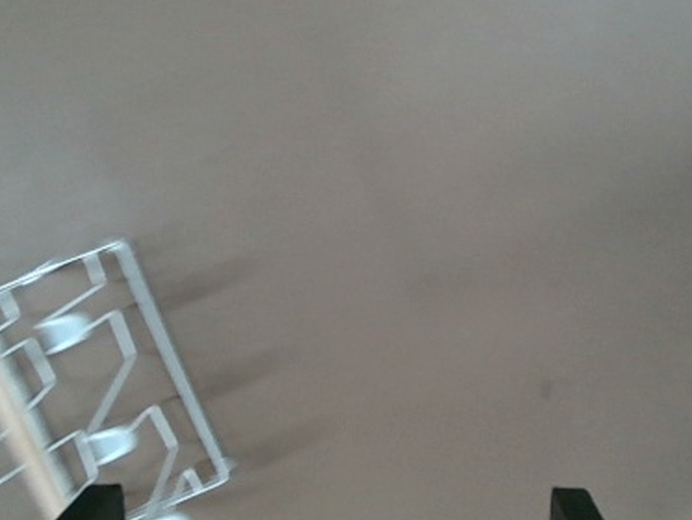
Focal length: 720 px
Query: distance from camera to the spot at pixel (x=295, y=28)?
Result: 60.4cm
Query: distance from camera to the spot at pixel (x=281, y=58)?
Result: 60.6cm
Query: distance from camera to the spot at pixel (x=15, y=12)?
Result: 58.7cm
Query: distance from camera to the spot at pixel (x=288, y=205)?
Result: 62.1cm
